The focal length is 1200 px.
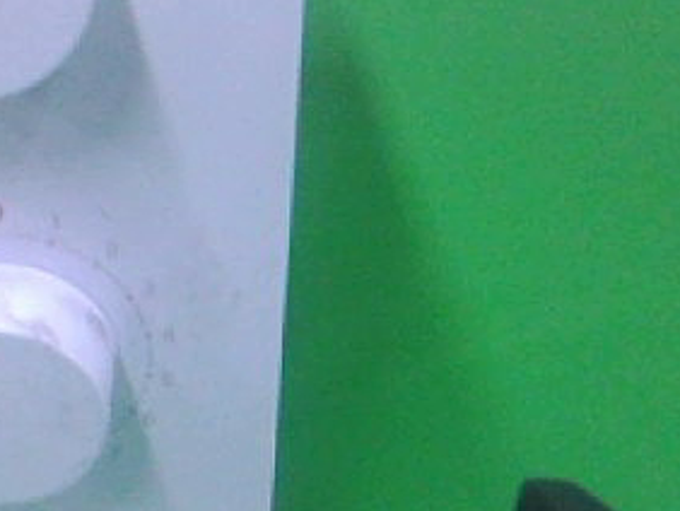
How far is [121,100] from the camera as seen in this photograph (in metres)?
0.177

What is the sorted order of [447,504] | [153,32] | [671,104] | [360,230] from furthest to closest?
[671,104] → [360,230] → [447,504] → [153,32]

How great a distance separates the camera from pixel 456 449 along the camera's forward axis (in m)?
0.347

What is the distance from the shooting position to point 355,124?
19.76 inches

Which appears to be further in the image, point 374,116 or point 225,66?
point 374,116

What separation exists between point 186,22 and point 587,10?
1.580 ft

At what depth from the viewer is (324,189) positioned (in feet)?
1.498

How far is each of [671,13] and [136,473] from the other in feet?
1.598

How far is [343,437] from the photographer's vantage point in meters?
0.344

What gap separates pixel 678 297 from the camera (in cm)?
42.6

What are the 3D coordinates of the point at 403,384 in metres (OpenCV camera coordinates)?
(0.019, 0.039, 0.368)

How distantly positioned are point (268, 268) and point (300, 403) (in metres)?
0.162

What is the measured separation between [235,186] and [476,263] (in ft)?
0.813

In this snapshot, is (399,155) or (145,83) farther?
(399,155)

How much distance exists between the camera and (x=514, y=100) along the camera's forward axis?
0.536m

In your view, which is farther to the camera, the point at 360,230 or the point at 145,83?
the point at 360,230

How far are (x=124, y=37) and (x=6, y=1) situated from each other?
0.081 feet

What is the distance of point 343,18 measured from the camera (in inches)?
23.12

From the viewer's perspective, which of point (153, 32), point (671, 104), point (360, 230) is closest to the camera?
point (153, 32)

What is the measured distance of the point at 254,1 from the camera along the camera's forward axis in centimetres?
17.2

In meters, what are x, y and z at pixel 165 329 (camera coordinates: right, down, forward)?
(-0.029, 0.012, 0.200)

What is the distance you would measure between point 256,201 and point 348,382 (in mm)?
182

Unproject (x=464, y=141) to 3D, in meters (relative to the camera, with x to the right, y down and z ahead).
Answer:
(0.050, -0.047, 0.500)
